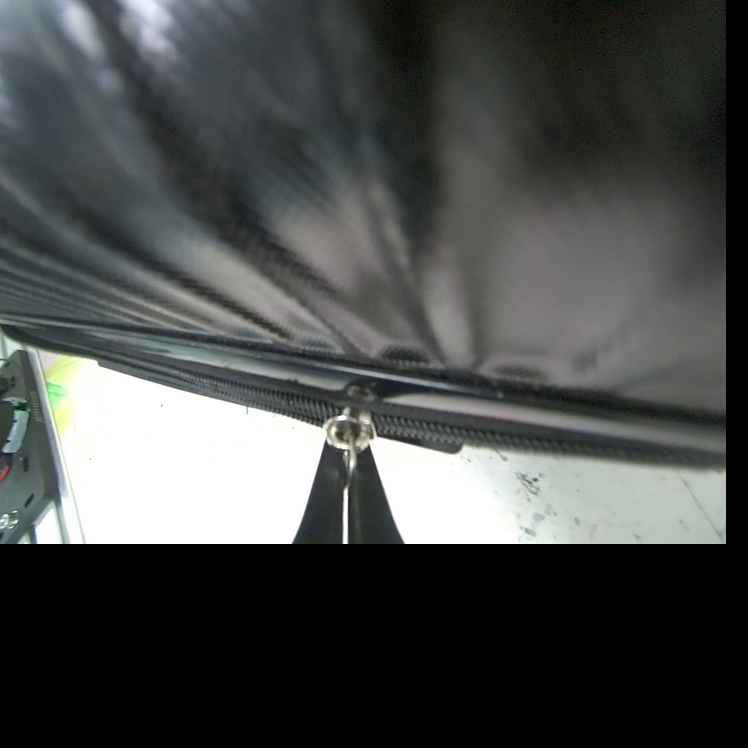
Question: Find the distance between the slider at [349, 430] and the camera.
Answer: Approximately 8.9cm.

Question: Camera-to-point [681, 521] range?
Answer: 14.7cm or so.

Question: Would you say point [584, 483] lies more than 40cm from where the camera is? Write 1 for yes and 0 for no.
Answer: 0

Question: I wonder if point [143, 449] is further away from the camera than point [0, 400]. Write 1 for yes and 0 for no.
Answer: 0

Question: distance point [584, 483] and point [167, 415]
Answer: About 28.3cm.

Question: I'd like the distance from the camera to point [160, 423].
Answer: About 24.1cm from the camera.

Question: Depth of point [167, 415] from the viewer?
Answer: Depth: 24.1cm.

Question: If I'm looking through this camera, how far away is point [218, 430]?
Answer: Maybe 22.4cm.

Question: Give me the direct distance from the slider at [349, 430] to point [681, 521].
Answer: About 16.7cm.

